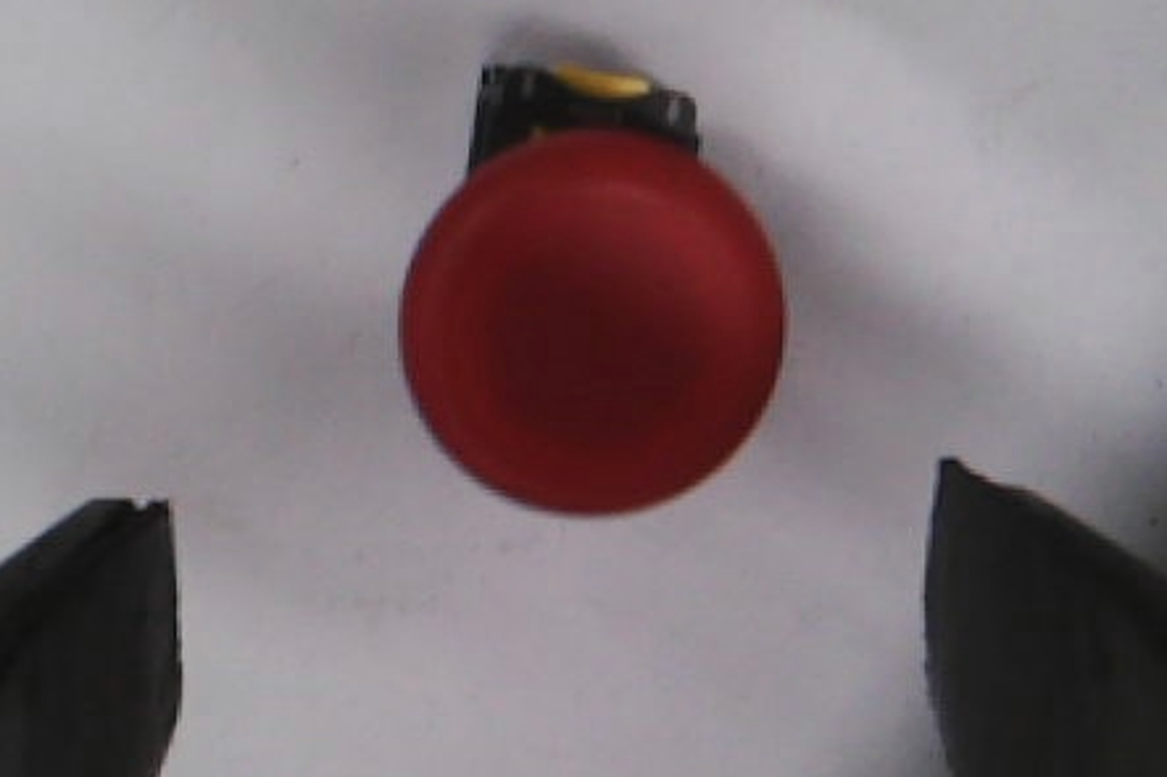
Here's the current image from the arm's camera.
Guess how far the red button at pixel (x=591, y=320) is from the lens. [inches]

5.0

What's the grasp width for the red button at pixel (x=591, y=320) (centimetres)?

3.8

